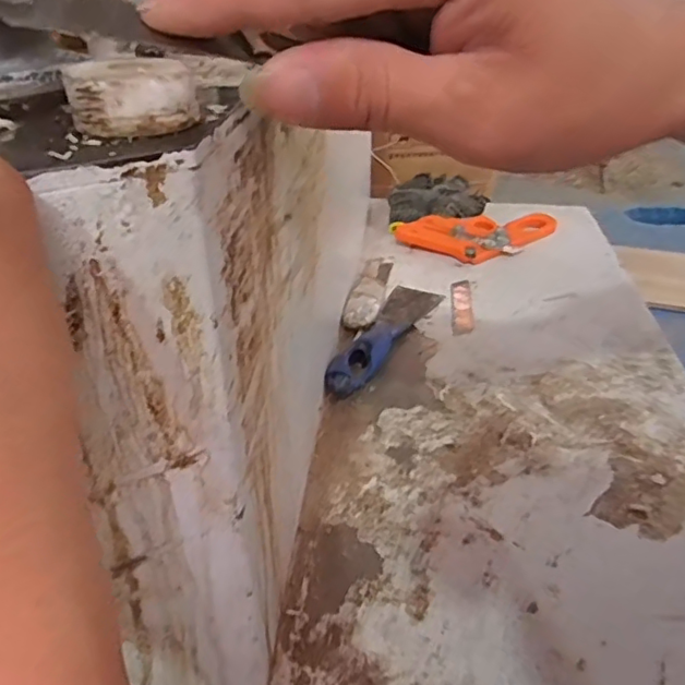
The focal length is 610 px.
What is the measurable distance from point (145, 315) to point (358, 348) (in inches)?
13.16

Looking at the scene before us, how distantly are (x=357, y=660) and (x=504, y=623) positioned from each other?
0.077 meters

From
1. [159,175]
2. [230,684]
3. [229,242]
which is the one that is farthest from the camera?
[230,684]

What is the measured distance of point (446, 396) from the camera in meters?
0.456

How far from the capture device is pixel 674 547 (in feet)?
1.130

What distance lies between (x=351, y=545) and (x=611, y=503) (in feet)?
0.524

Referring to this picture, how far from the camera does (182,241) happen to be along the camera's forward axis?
0.151 metres

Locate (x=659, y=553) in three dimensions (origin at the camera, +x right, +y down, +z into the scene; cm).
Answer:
(17.7, 11.8, 34.1)

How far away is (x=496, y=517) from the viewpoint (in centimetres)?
36.3

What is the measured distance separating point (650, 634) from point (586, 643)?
0.110 ft

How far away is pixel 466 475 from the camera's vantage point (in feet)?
1.282

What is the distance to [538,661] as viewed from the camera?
292 millimetres

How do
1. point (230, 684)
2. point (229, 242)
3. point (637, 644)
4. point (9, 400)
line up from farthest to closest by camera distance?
point (637, 644) > point (230, 684) > point (229, 242) > point (9, 400)

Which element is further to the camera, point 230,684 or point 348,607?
point 348,607

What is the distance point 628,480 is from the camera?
1.267 ft

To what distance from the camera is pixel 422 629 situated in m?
0.306

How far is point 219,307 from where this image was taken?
17.1 centimetres

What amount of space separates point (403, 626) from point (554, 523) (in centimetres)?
11.4

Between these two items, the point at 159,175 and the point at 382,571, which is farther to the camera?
the point at 382,571

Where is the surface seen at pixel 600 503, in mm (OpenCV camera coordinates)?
(156, 97, 370)

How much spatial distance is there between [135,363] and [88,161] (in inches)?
2.09

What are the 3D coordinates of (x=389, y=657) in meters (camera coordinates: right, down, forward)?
(0.023, 0.151, 0.294)
